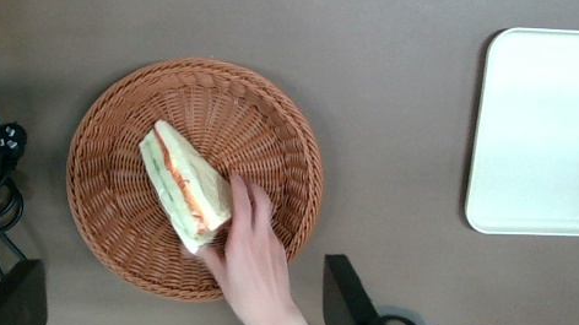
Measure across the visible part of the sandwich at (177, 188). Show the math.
True span ≈ 6.7 cm
Endpoints: (161, 204), (205, 161)
Apparent span = √((205 - 161)² + (204 - 161)²) = 62 px
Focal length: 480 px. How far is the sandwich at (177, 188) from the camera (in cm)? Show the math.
Distance from the camera = focal length · true span / apparent span = 480 · 6.7 / 62 = 51.9 cm
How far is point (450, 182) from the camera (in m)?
0.612
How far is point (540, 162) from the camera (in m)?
0.607
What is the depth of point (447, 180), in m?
0.612
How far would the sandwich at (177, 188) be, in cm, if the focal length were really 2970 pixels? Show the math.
Distance from the camera = focal length · true span / apparent span = 2970 · 6.7 / 62 = 321.0 cm
